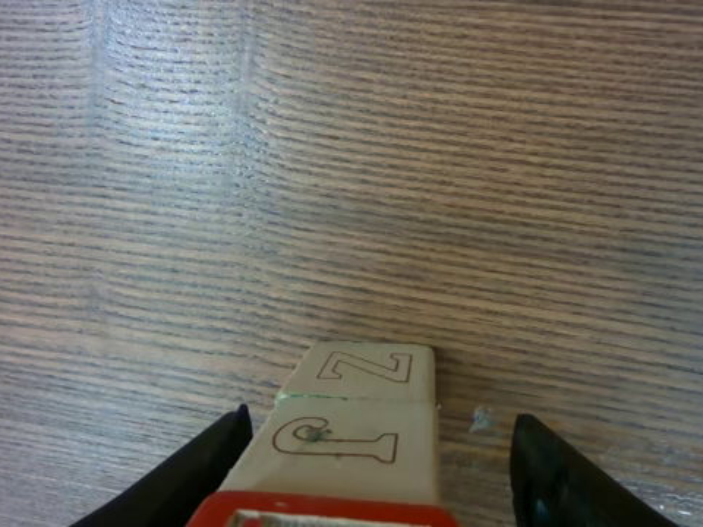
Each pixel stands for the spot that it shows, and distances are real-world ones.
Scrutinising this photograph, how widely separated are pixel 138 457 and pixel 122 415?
0.043ft

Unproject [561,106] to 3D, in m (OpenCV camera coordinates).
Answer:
(0.047, -0.035, 0.102)

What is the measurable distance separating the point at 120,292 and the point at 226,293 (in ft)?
0.10

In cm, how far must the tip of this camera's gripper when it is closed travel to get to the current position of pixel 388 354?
2.0

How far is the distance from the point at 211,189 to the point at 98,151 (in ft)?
0.10

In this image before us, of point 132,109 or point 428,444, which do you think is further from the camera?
point 132,109

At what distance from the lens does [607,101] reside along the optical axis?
100 mm

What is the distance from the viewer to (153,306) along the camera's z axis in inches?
4.99

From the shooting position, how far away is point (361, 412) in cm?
8.1

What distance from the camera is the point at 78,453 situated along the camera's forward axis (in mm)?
139

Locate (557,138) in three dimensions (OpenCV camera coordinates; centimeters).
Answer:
(4.6, -2.8, 10.3)

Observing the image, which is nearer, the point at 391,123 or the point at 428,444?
the point at 428,444

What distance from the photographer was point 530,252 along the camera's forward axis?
108 mm

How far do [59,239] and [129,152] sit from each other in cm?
3.1

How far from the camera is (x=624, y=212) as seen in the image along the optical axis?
103 millimetres

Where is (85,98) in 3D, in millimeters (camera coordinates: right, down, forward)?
(-65, -40, 120)

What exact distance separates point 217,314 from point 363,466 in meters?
0.07

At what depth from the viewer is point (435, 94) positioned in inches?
4.17

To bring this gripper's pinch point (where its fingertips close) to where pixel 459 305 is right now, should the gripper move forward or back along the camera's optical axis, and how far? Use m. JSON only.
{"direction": "forward", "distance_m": 0.019}

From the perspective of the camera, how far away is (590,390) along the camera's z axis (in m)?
0.11

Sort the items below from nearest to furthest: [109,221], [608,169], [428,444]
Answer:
[428,444]
[608,169]
[109,221]

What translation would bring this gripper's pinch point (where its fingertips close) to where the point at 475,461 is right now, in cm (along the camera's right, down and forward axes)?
(2.6, 1.6, 2.5)

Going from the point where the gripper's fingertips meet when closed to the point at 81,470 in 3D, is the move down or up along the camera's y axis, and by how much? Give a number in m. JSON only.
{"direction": "down", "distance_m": 0.025}

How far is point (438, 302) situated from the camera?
4.49 inches

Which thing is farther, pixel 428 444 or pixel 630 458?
pixel 630 458

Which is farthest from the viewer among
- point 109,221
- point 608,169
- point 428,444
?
point 109,221

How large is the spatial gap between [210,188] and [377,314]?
5.1 centimetres
